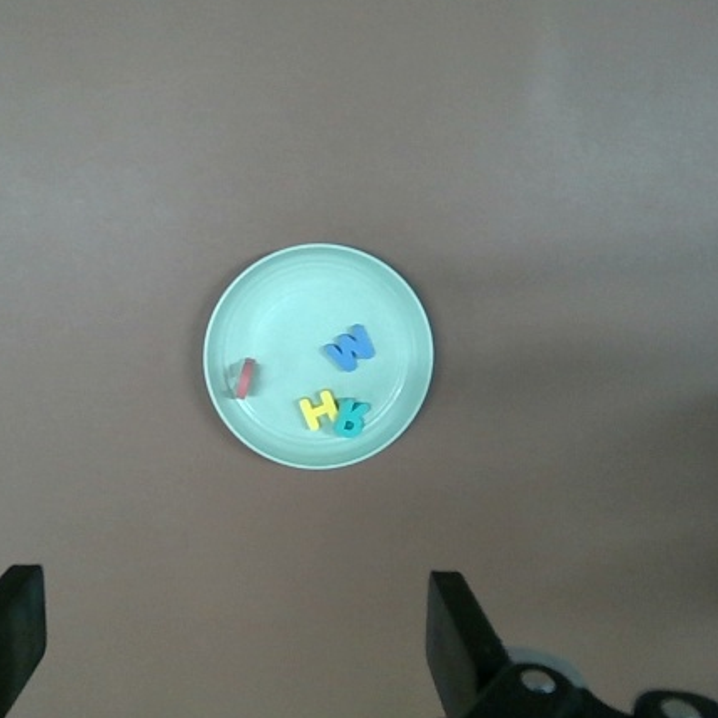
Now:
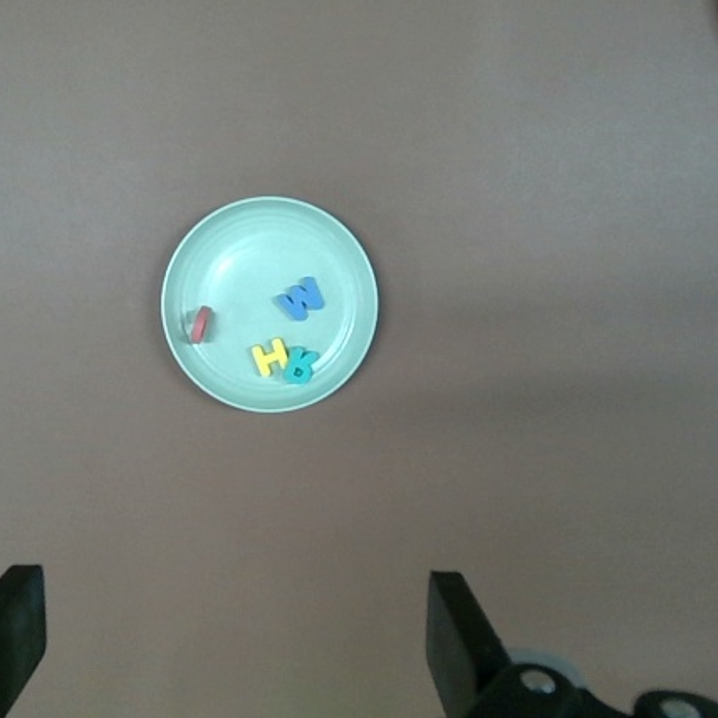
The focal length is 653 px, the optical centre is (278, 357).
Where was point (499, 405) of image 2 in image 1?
[561, 452]
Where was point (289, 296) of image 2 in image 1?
[337, 345]
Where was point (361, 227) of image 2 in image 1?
[412, 270]
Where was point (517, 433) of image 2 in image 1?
[581, 481]
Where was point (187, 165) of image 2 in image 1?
[226, 210]
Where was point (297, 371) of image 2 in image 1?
[348, 424]
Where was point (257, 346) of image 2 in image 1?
[305, 398]
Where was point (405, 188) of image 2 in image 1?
[458, 228]
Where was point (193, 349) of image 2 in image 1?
[237, 404]
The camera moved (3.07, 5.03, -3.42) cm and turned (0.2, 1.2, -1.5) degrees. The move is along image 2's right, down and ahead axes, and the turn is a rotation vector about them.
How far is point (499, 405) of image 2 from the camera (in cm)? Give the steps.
In image 1: (561, 452)
Lens distortion: small
With the camera's turn undone = (561, 452) rotated by (-0.2, -1.2, 1.5) degrees = (542, 461)
Disparity in y = 461 - 405 = 56 px
Pixels from centre = 461 - 357 = 104 px
Depth = (focal length · move down - pixels from centre · move ahead) / disparity = (653 · 5.03 - 104 · (-3.42)) / 56 = (3284.59 - (-355.68)) / 56 = 3640.27 / 56 = 65.0 cm
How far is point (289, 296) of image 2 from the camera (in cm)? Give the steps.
In image 1: (337, 345)
Lens distortion: small
With the camera's turn undone = (337, 345) rotated by (-0.2, -1.2, 1.5) degrees = (323, 349)
Disparity in y = 349 - 296 = 53 px
Pixels from centre = 349 - 357 = -8 px
Depth = (focal length · move down - pixels from centre · move ahead) / disparity = (653 · 5.03 - (-8) · (-3.42)) / 53 = (3284.59 - 27.36) / 53 = 3257.23 / 53 = 61.5 cm
